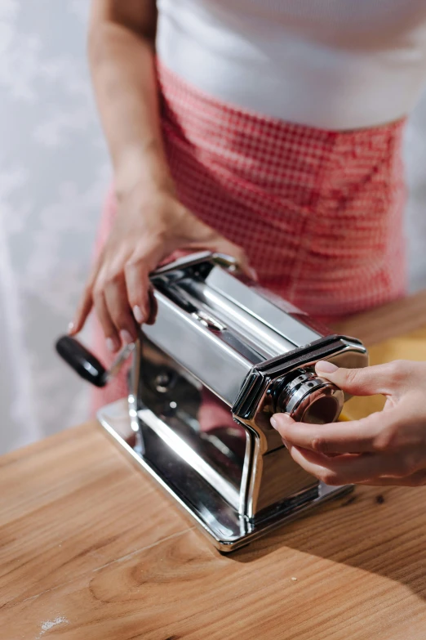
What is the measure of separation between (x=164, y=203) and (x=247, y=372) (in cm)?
31

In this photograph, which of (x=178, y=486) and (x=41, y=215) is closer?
(x=178, y=486)

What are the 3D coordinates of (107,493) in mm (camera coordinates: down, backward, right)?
(170, -677, -104)

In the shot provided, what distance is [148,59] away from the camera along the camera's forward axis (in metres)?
1.03

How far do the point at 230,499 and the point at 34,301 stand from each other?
1089 mm

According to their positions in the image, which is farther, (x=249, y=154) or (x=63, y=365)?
(x=63, y=365)

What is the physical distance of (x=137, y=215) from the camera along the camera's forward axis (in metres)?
0.82

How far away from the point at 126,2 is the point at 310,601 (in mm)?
858

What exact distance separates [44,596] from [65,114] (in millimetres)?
1138

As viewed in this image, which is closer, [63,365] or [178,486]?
[178,486]

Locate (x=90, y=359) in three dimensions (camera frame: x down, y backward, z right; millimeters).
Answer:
(44, -777, -139)

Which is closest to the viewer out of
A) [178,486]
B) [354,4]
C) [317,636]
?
[317,636]

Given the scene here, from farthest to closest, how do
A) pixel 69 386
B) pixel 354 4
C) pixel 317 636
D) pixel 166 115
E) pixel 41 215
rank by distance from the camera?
pixel 69 386
pixel 41 215
pixel 166 115
pixel 354 4
pixel 317 636

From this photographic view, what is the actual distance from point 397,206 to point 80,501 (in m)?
0.67

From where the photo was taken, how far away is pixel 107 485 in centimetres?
69

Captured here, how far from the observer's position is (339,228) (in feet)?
3.19

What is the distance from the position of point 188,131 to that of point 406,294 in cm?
44

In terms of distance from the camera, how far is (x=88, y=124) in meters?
1.50

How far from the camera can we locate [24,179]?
1.48m

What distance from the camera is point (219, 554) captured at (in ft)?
2.03

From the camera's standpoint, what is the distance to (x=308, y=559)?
61cm

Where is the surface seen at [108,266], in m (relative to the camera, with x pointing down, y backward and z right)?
(-0.06, -0.78, -0.12)

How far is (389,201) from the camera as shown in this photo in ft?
3.34
